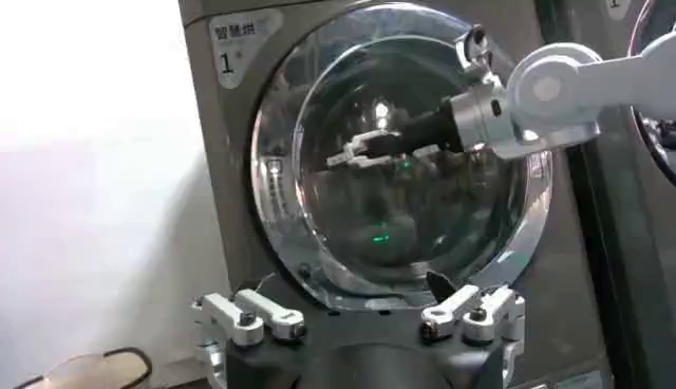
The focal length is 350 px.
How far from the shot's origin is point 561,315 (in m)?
0.693

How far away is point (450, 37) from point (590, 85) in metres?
0.365

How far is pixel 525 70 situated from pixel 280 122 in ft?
1.298

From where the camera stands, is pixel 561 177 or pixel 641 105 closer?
pixel 641 105

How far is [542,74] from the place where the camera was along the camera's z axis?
34.6 cm

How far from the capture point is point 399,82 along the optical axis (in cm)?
68.0

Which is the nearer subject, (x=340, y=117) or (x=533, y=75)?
(x=533, y=75)

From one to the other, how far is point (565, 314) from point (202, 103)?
836mm

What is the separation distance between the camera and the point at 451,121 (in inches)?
15.67

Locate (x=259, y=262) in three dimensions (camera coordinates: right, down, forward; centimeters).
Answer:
(-14.0, 12.4, 63.7)

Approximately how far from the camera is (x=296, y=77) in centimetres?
62.1

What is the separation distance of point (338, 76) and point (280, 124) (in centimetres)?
13.8

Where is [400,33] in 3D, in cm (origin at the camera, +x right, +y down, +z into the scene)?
(12.0, -29.7, 63.8)

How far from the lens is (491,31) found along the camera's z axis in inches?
27.67

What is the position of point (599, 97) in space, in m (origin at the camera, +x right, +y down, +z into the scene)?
(0.247, -0.091, 0.324)

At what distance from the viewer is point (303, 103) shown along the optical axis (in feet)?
2.048

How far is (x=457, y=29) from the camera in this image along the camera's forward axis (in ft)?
2.085

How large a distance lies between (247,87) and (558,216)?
2.201 ft

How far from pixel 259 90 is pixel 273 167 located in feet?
0.488

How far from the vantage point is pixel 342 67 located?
0.636m

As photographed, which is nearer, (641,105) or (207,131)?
(641,105)
